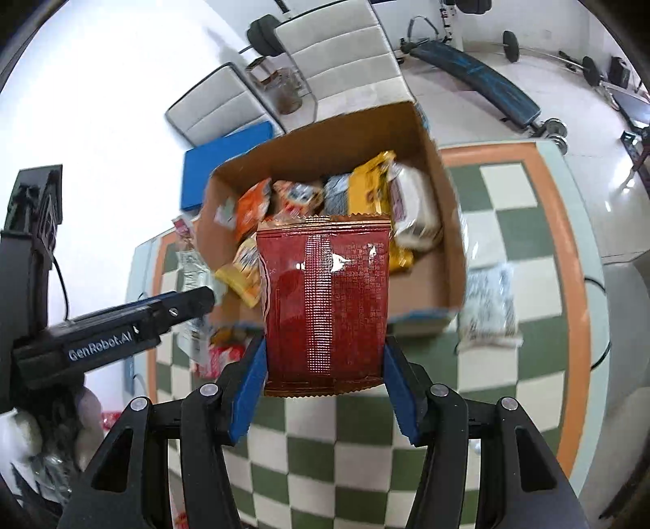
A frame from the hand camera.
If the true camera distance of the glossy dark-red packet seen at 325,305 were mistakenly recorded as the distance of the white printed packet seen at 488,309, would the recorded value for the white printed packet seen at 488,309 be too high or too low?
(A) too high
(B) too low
(B) too low

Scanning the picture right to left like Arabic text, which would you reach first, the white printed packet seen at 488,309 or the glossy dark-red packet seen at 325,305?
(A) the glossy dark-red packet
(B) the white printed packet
(B) the white printed packet

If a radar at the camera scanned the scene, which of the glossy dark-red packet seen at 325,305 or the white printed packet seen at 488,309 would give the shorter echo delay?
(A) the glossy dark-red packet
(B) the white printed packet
(A) the glossy dark-red packet

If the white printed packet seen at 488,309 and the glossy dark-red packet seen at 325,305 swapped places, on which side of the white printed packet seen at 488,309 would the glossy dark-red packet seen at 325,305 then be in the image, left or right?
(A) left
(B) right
(B) right

